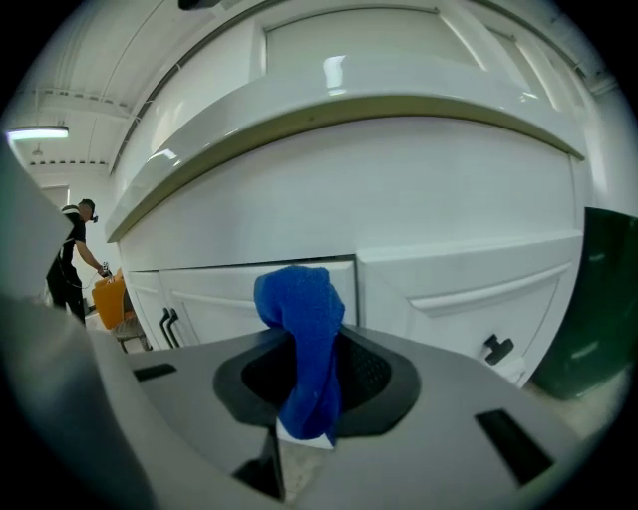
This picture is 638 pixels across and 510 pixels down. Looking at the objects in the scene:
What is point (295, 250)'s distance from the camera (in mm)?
110

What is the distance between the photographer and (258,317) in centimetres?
13.4

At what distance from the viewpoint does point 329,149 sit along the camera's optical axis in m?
0.091

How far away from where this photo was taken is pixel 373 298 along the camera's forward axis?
0.307ft

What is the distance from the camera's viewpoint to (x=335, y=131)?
8.7 centimetres

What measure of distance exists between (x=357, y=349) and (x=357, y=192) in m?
0.093

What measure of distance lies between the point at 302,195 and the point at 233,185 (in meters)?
0.063

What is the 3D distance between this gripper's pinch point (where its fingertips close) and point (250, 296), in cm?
6.2

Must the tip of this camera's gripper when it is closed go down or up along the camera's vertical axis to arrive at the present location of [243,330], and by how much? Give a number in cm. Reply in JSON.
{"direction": "down", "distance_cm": 3.4}

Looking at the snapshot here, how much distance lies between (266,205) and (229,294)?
9.6 cm

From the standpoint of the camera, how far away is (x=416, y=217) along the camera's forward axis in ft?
0.288

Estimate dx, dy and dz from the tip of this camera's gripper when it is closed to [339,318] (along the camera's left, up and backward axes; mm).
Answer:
(-19, 13, 22)

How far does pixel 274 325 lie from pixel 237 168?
12.3 cm

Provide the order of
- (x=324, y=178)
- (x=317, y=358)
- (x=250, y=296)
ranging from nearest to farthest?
(x=317, y=358), (x=324, y=178), (x=250, y=296)

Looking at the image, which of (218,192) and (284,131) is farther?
(218,192)

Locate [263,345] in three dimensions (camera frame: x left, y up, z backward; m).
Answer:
(0.028, -0.047, -0.066)

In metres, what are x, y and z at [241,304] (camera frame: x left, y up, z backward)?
(0.077, -0.052, -0.134)

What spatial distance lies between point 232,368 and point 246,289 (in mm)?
89

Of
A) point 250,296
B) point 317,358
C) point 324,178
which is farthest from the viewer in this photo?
point 250,296

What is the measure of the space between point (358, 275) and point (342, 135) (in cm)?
9.7

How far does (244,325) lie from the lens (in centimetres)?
14.2

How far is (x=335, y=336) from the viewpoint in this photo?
0.082m

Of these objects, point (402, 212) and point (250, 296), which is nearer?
point (402, 212)

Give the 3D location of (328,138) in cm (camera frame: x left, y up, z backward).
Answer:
(-0.6, 7.7, -8.9)

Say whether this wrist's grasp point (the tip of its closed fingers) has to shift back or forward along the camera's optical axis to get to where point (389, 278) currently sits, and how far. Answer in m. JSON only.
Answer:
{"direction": "back", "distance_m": 0.020}

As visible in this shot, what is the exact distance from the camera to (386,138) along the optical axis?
0.266 feet

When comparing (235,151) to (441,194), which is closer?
(441,194)
